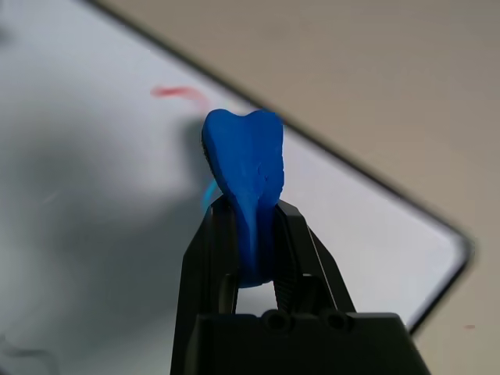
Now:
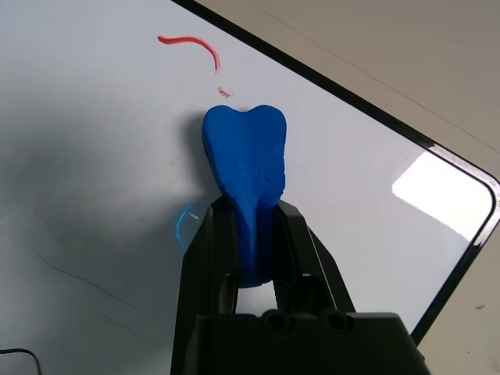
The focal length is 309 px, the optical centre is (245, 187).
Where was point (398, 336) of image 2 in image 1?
on the gripper
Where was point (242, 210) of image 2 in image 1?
on the gripper
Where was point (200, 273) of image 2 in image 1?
on the gripper
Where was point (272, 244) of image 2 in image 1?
on the gripper
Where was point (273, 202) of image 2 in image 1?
on the gripper
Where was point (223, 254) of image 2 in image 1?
on the gripper
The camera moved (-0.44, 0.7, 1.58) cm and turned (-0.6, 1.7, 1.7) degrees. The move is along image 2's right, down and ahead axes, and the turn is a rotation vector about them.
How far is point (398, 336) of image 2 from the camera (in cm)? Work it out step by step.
Match in image 1: it moves with the camera, so can't triangulate
Depth by eye ≈ 6.1 cm
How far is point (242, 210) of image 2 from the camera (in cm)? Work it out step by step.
Match in image 1: it moves with the camera, so can't triangulate
Depth by eye ≈ 11.6 cm
